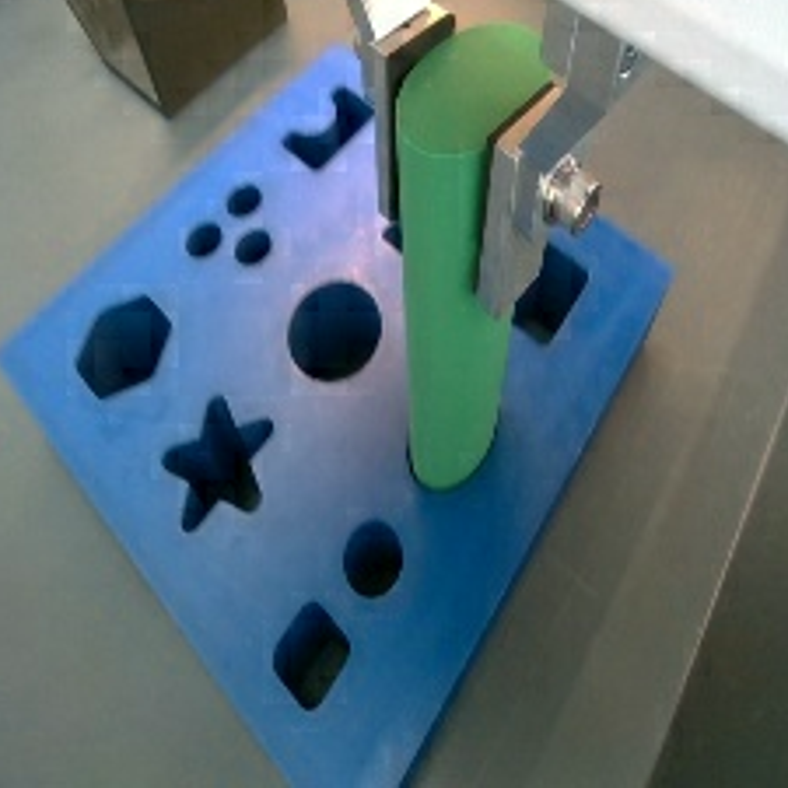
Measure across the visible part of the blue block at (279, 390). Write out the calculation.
Actual span ≈ 23.1 cm
Edge pixels: (91, 266), (527, 553)
Span in the image = √((527 − 91)² + (553 − 266)²) = 522 px
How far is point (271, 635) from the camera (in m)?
0.20
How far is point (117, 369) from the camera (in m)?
0.28
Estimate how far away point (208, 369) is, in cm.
24.5
